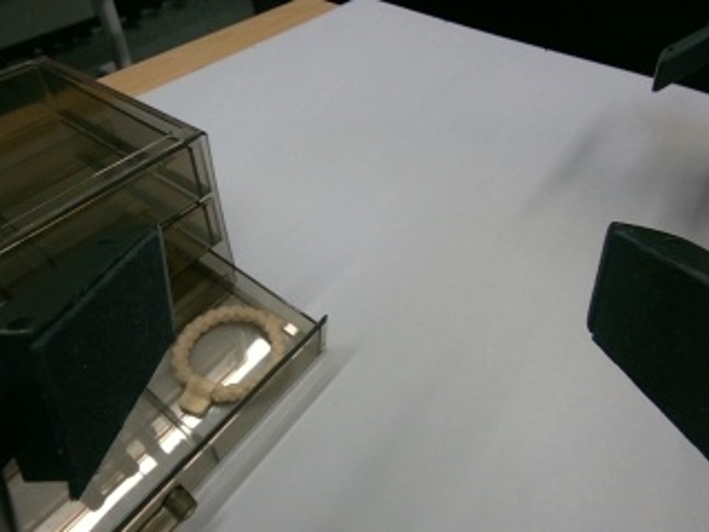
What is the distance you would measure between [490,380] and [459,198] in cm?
15.0

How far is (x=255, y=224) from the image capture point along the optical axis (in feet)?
1.080

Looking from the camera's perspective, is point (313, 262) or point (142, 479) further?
point (313, 262)

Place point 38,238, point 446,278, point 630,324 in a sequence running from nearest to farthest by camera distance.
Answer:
1. point 630,324
2. point 38,238
3. point 446,278

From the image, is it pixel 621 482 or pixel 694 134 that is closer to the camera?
pixel 621 482

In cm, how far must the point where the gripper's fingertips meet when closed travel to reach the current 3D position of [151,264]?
5.1

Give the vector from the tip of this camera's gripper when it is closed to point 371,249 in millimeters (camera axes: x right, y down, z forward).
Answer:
(3, -13, 205)

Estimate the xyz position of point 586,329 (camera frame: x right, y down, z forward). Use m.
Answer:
(0.132, 0.036, 0.275)

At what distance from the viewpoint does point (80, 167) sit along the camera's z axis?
0.928 feet

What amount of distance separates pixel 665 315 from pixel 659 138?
42.0 centimetres

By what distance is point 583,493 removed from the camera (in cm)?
21.4

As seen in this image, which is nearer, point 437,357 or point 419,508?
point 419,508

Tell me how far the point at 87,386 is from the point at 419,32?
589mm

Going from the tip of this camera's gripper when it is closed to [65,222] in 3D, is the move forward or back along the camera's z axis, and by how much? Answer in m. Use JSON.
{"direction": "forward", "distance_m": 0.065}

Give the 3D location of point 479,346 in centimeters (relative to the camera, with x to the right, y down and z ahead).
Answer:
(6.9, 4.5, 26.6)

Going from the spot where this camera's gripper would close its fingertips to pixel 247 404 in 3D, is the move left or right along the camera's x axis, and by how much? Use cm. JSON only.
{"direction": "left", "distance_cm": 5.5}

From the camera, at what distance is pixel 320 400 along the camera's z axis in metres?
0.242

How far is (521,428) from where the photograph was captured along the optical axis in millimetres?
234

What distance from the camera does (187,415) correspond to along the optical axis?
0.231 meters

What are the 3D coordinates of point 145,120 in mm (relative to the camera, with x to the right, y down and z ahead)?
(-99, -69, 225)

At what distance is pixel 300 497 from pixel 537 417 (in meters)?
0.120

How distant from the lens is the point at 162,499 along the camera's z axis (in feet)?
0.614

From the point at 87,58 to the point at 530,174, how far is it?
2170 millimetres

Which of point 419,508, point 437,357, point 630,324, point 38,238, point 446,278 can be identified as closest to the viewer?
point 630,324

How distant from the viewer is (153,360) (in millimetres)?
87

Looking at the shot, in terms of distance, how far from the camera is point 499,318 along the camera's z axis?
0.918ft
